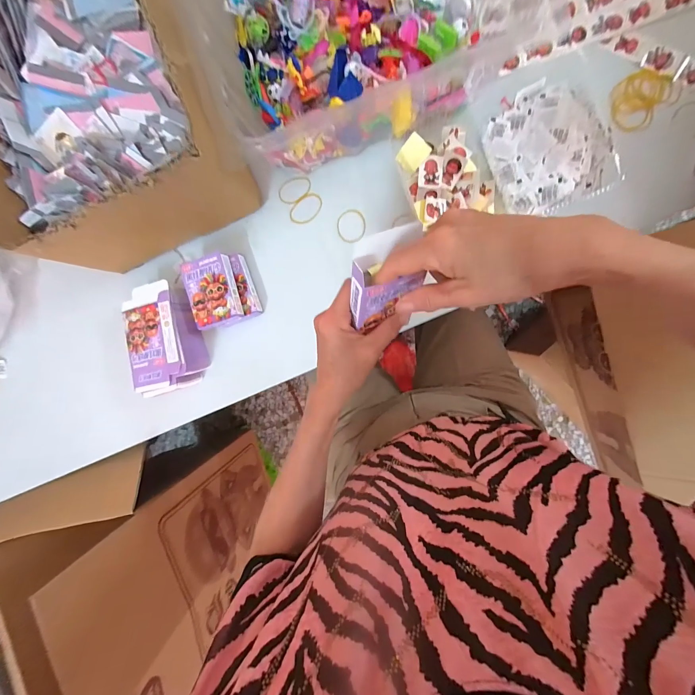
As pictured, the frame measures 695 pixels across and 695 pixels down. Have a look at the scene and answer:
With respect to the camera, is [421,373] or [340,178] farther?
[421,373]

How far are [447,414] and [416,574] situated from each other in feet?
0.717

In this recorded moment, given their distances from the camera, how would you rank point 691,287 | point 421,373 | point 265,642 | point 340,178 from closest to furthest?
point 691,287 → point 265,642 → point 340,178 → point 421,373

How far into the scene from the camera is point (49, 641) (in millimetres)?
355

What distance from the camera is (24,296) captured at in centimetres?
51.1

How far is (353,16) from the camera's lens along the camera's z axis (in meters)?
0.395

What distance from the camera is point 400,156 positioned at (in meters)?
0.392

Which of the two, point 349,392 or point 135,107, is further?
point 135,107

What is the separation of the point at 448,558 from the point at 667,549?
12.9 centimetres

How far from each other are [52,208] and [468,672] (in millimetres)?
565

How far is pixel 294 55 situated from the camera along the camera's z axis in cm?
42.2

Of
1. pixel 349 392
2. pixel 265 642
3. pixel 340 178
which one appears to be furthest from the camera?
pixel 340 178

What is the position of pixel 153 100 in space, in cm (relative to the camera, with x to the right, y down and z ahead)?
(-24.2, -30.8, 39.0)

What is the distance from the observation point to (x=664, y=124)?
390 millimetres

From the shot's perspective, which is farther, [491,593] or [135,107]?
[135,107]

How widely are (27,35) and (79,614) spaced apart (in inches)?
28.67

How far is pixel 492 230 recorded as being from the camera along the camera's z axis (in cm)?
19.7

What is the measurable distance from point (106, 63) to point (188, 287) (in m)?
0.283

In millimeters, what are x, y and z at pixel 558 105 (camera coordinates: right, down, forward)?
(251, -288, 372)

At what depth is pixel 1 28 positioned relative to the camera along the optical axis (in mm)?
384

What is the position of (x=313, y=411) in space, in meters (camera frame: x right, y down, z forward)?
(-0.034, 0.065, 0.317)

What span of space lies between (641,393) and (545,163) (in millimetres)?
314

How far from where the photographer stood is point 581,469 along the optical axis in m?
0.251
